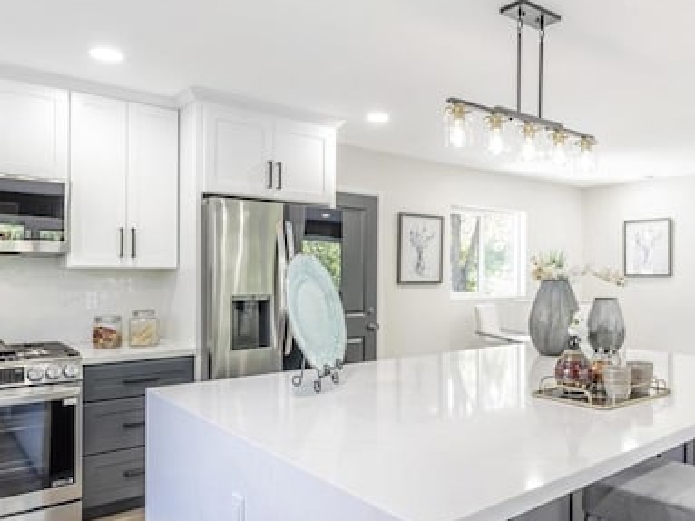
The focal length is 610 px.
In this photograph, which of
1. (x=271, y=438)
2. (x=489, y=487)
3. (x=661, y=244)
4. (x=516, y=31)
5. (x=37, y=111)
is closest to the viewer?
(x=489, y=487)

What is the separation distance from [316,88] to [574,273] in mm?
1765

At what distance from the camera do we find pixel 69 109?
3376mm

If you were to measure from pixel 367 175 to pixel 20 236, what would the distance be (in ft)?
8.67

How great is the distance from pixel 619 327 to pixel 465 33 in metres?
1.38

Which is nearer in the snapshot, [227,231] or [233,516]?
[233,516]

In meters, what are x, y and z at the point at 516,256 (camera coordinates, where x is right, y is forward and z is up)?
(1.80, 6.37, 0.04)

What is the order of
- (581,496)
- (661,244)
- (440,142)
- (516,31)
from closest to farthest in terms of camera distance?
(581,496) < (516,31) < (440,142) < (661,244)

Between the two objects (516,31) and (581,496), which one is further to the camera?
(516,31)

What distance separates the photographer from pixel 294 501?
126 centimetres

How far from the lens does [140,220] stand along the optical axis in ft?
11.8

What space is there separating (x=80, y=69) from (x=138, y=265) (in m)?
1.09

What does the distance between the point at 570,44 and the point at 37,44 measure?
2.41 meters

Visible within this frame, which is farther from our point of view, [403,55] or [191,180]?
[191,180]

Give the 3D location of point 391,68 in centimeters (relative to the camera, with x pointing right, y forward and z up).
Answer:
(23, 307, 97)

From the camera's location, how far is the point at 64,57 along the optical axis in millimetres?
2996

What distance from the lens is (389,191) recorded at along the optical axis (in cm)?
515

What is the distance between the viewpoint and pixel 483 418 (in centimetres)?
167

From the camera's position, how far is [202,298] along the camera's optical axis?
11.5 feet

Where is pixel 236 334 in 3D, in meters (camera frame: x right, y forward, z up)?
(-0.64, 3.58, -0.44)

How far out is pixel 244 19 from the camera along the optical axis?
254 centimetres

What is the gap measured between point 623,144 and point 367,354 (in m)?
2.63

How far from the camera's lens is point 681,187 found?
618 cm
